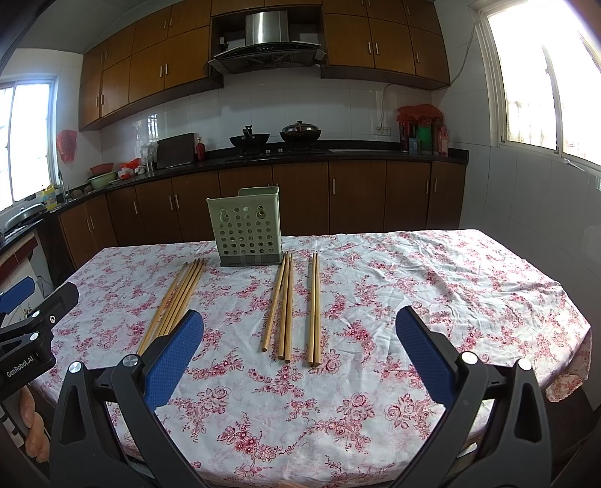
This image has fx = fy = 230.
1. Straight-line distance, the counter located at (432, 300) to the green holder located at (246, 231)?
0.35 metres
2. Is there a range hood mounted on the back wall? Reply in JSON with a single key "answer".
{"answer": "yes"}
3. How far is point (150, 192) away from point (110, 338)?
1.62 metres
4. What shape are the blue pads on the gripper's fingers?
Roughly rectangular
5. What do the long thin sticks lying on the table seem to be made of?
Wood or bamboo
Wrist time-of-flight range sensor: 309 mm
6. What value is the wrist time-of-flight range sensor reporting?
The wrist time-of-flight range sensor reads 309 mm.
